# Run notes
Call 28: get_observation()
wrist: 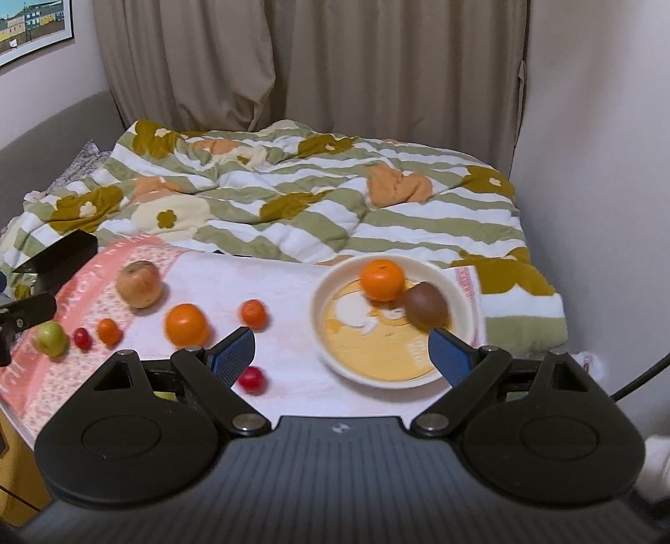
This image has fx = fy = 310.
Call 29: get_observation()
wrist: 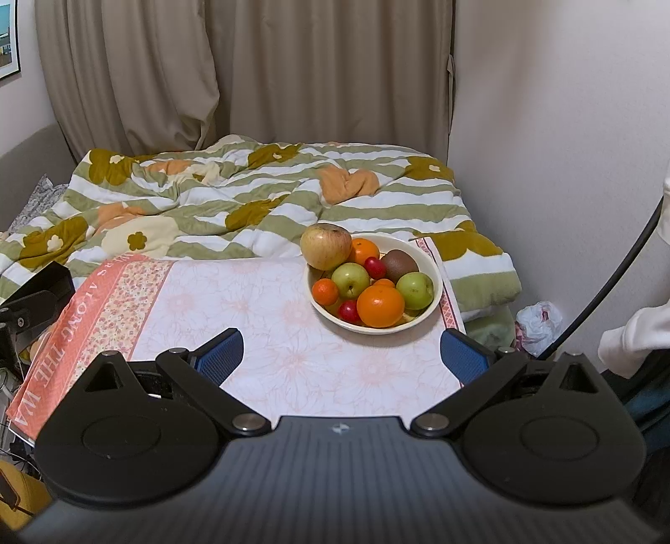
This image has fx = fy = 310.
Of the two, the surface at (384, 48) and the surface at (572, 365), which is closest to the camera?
the surface at (572, 365)
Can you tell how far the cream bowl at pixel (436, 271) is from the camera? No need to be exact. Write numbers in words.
forty-six centimetres
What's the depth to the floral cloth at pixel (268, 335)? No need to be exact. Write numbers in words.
forty-one centimetres
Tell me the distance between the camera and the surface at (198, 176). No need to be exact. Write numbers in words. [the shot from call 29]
one hundred fifteen centimetres
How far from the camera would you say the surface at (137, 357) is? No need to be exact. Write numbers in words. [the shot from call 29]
thirty-seven centimetres
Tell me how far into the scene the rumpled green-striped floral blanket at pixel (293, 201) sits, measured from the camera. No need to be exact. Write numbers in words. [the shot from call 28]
eighty-eight centimetres
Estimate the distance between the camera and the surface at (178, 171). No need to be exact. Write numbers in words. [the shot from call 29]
one hundred fourteen centimetres
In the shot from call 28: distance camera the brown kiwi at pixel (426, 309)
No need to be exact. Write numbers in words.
thirty-six centimetres
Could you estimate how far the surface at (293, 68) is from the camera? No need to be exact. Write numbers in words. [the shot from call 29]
one hundred twenty-eight centimetres
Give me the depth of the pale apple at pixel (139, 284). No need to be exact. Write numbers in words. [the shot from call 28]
thirty-seven centimetres
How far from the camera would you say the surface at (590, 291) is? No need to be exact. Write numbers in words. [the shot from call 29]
fifty-eight centimetres
